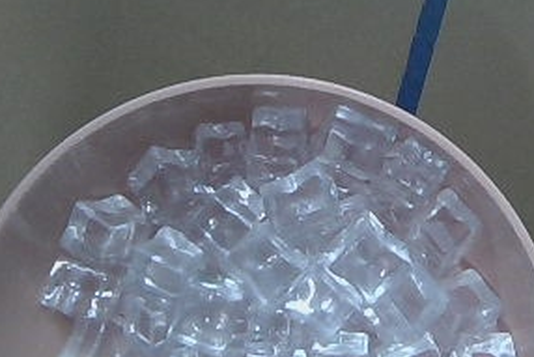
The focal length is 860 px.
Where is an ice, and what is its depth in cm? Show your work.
Location: (107, 225)
Edge pixels: (82, 262), (124, 198)
Apparent size = sqrt((124 - 82)**2 + (262 - 198)**2) = 77 px
Real size ~ 2.8 cm
Depth = focal length * real size / apparent size = 860 * 2.8 / 77 = 31.3 cm
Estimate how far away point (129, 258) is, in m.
0.330
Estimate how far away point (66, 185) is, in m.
0.304
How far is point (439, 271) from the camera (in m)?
0.324
